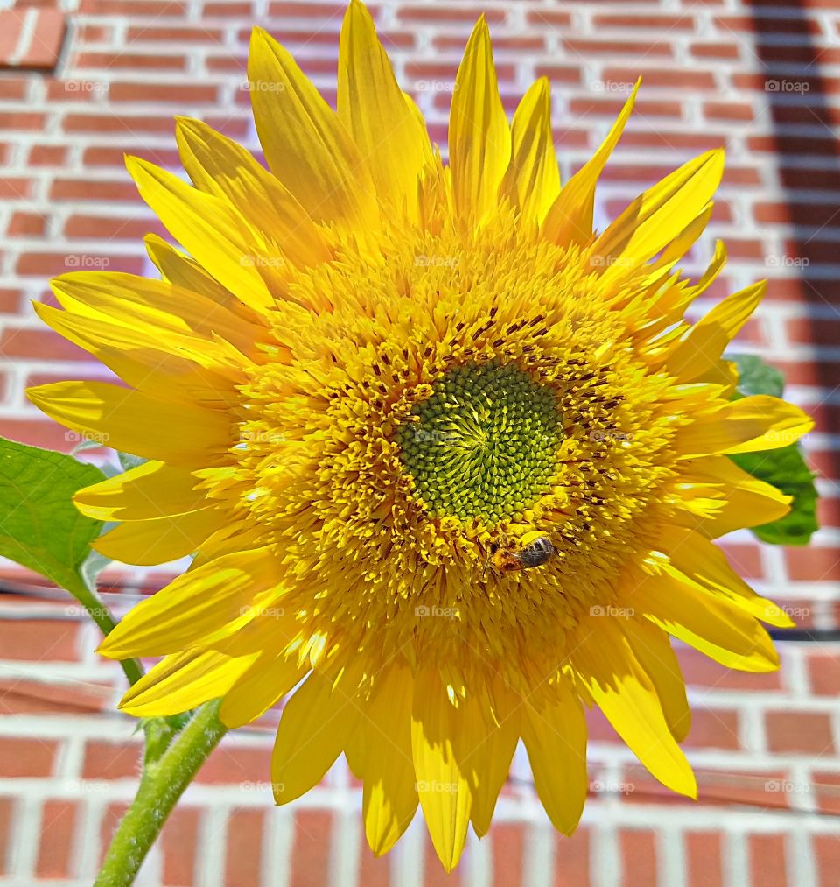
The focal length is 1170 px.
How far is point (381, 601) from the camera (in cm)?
22.4
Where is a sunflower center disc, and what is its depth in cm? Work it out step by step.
Pixel: (483, 442)
Edge pixels: (424, 504), (538, 384)
Span in the image = √((538 − 424)² + (504 − 384)²) = 166 px
Real span ≈ 3.2 cm
Distance = focal length × real span ÷ span in the image = 1170 × 3.2 ÷ 166 = 22.6 cm
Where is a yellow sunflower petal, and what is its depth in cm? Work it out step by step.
Pixel: (478, 130)
Edge pixels: (476, 218), (483, 16)
Span in the image = √((483 − 476)² + (218 − 16)²) = 202 px
Real span ≈ 3.9 cm
Distance = focal length × real span ÷ span in the image = 1170 × 3.9 ÷ 202 = 22.6 cm
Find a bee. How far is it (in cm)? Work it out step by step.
Pixel: (520, 552)
Edge pixels: (485, 562), (553, 544)
Span in the image = √((553 − 485)² + (562 − 544)²) = 70 px
Real span ≈ 1.3 cm
Distance = focal length × real span ÷ span in the image = 1170 × 1.3 ÷ 70 = 21.7 cm
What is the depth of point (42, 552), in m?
0.232
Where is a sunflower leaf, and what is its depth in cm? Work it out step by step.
Pixel: (777, 462)
Edge pixels: (751, 354), (798, 544)
Span in the image = √((798 − 751)² + (544 − 354)²) = 196 px
Real span ≈ 4.3 cm
Distance = focal length × real span ÷ span in the image = 1170 × 4.3 ÷ 196 = 25.7 cm
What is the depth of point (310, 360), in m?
0.219
